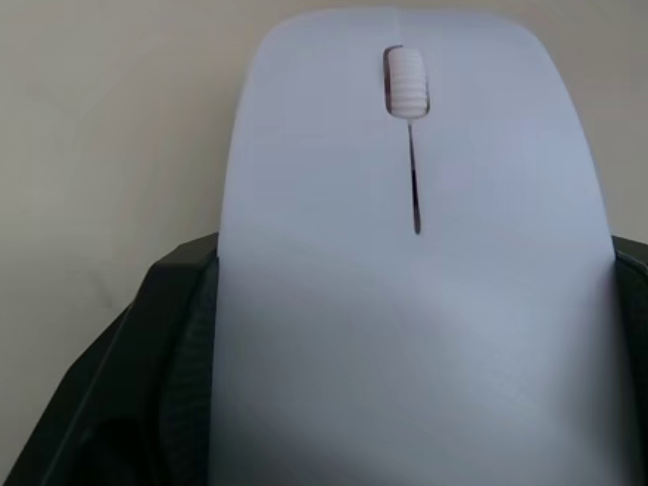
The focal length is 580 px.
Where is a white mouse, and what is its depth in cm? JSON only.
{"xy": [421, 367], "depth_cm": 7.2}
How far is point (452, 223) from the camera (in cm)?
8.0
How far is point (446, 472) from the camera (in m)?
0.068
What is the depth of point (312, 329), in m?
0.074
